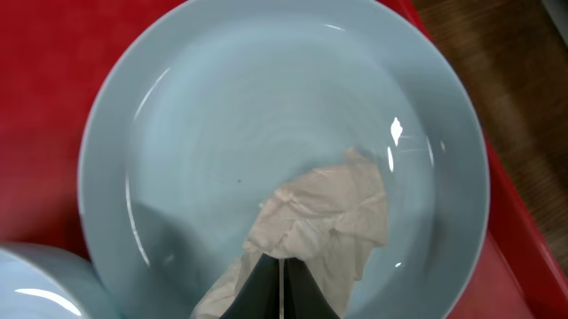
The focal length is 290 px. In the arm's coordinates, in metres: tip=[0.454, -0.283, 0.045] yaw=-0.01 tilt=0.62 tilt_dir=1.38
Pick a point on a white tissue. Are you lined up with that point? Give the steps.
White tissue: at (320, 222)
Where the gripper would land if lowered straight down: (271, 245)
Gap right in the image ≈ 0.023 m
Gap up in the image ≈ 0.010 m
Image right, in the arm's axes = (cos(yaw), sin(yaw)) = (cos(-0.01), sin(-0.01)) = (1.000, -0.010)
Image up, in the arm's axes = (-sin(yaw), cos(yaw)) = (0.010, 1.000)
Move = gap right * image right + gap up * image up = 0.023 * (1.000, -0.010) + 0.010 * (0.010, 1.000) = (0.023, 0.010) m
New position = tip + move = (0.454, -0.283) + (0.023, 0.010) = (0.477, -0.273) m
Length of the move = sqrt(0.023^2 + 0.010^2) = 0.025 m
Lined up (within 0.02 m)? 0.025 >= 0.02, so no
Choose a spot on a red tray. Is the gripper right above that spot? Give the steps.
Red tray: at (67, 36)
Where the gripper would land if lowered straight down: (271, 245)
Gap right in the image ≈ -0.101 m
Gap up in the image ≈ 0.099 m
Image right, in the arm's axes = (cos(yaw), sin(yaw)) = (cos(-0.01), sin(-0.01)) = (1.000, -0.010)
Image up, in the arm's axes = (-sin(yaw), cos(yaw)) = (0.010, 1.000)
Move = gap right * image right + gap up * image up = -0.101 * (1.000, -0.010) + 0.099 * (0.010, 1.000) = (-0.100, 0.100) m
New position = tip + move = (0.454, -0.283) + (-0.100, 0.100) = (0.354, -0.183) m
Length of the move = sqrt((-0.100)^2 + 0.100^2) = 0.141 m
Lined up (within 0.02 m)? 0.141 >= 0.02, so no
